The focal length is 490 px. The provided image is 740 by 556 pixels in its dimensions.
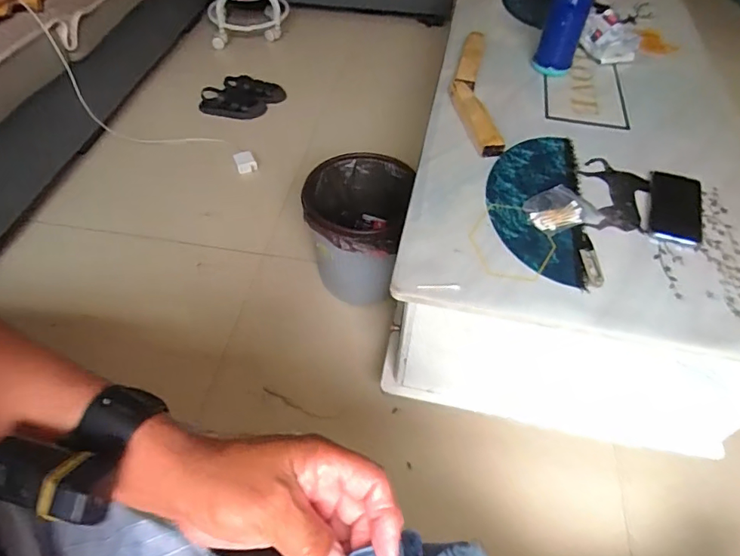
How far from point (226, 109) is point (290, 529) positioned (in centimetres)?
154.0

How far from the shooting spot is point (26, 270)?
1.16m

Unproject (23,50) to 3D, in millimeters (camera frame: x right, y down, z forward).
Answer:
(-817, -535, 1150)

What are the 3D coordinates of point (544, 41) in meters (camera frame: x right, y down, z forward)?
(0.371, -0.505, 1.040)

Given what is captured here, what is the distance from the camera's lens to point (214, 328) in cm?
114.5

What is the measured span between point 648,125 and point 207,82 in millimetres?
1364

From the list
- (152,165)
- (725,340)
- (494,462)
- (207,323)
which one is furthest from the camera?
(152,165)

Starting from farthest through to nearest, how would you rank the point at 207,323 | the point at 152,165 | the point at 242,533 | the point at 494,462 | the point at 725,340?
the point at 152,165
the point at 207,323
the point at 494,462
the point at 725,340
the point at 242,533

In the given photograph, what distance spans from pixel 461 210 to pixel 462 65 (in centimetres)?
42.7

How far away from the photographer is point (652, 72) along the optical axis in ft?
3.55

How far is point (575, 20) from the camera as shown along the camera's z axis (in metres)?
0.99

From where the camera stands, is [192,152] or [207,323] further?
[192,152]

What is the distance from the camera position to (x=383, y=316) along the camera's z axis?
1107 mm

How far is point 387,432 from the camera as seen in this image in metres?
0.95

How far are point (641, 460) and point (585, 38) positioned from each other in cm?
92.0

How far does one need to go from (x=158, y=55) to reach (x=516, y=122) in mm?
1403

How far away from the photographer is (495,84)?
102.4 cm

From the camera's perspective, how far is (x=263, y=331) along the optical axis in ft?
3.76

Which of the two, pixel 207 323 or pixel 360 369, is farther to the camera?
pixel 207 323

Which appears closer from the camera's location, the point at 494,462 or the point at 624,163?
the point at 624,163

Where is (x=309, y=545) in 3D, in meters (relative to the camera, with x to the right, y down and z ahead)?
(-0.036, 0.156, 0.285)

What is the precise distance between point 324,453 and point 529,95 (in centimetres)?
93.5

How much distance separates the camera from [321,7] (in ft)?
7.01
